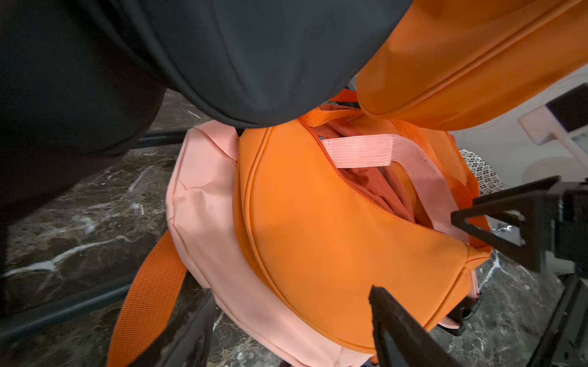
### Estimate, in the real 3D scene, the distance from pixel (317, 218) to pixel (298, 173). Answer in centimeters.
Approximately 5.2 centimeters.

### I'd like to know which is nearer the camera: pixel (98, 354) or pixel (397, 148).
Pixel (98, 354).

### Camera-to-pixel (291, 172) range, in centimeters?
Approximately 23.0 centimeters.

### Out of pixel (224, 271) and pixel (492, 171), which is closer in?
Pixel (224, 271).

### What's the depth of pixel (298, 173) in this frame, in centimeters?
Approximately 23.4 centimeters.

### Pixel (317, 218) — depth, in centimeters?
Approximately 21.8 centimeters.

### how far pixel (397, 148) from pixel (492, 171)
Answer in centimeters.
Approximately 34.0 centimeters.

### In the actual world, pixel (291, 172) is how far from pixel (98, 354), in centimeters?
Approximately 22.5 centimeters.

